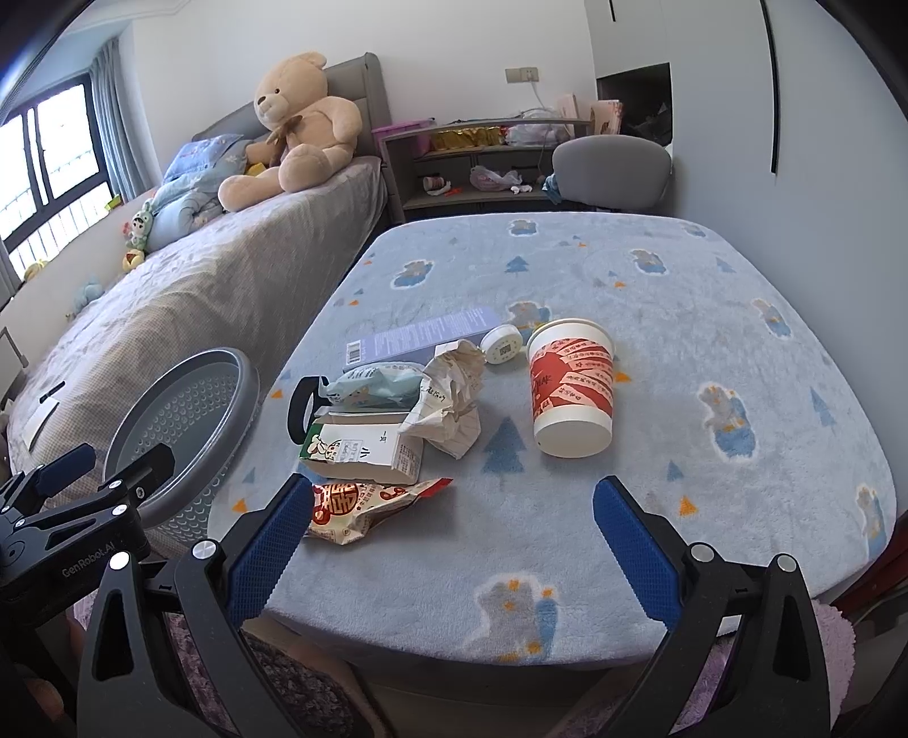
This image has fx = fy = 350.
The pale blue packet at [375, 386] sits 26.4 centimeters from the camera.
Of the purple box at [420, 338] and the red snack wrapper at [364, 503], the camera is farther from the purple box.
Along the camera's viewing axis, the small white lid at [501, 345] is 30.5 centimeters out.
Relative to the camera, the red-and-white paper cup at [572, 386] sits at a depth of 21.5 centimeters.
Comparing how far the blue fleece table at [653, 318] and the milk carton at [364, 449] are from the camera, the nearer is the milk carton.
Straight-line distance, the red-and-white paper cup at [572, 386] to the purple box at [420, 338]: 15.3 centimeters.
